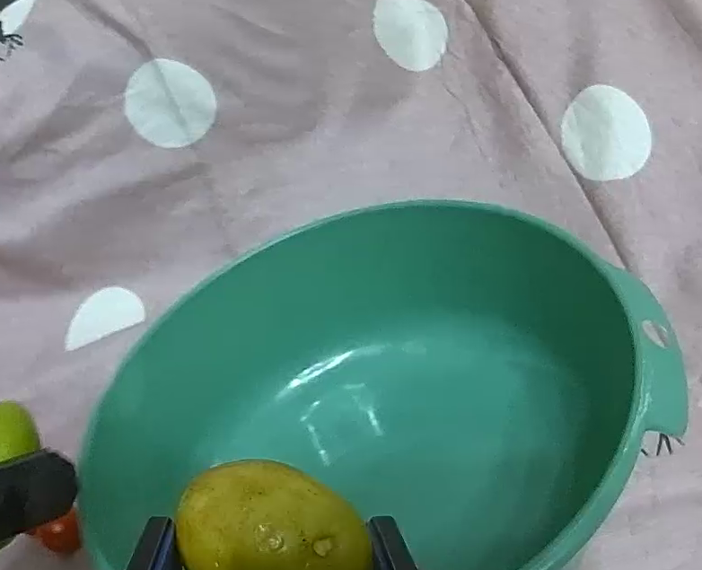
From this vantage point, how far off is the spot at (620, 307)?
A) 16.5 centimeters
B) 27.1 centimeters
A
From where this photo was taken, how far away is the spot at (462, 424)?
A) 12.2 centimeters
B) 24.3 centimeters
B
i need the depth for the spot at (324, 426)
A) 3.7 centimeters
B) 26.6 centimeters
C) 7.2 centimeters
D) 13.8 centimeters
B
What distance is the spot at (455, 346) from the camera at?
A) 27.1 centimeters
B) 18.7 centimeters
A
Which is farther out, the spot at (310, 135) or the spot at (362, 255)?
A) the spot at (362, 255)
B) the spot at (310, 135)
B
